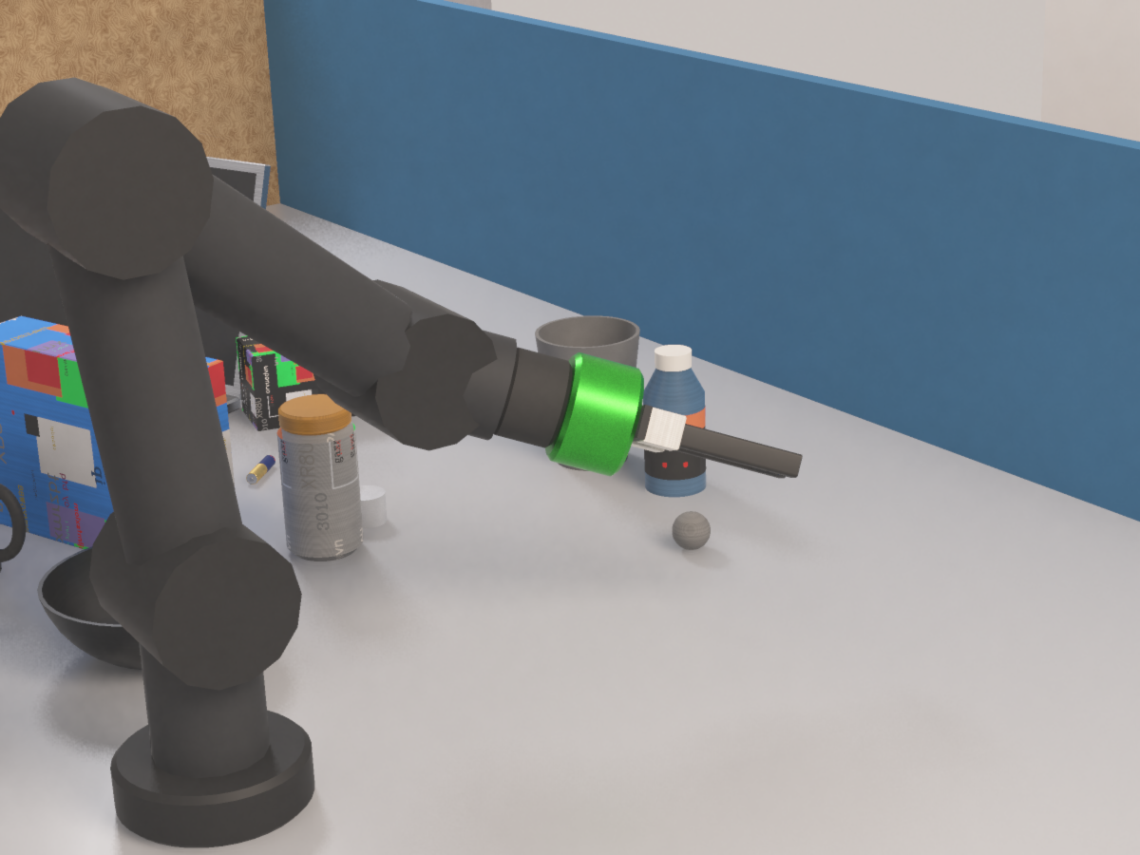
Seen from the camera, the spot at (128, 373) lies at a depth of 122 centimetres.
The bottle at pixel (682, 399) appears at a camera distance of 178 centimetres.
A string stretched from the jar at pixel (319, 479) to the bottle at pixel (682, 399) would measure 30 centimetres.
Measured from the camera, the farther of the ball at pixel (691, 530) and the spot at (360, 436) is the spot at (360, 436).
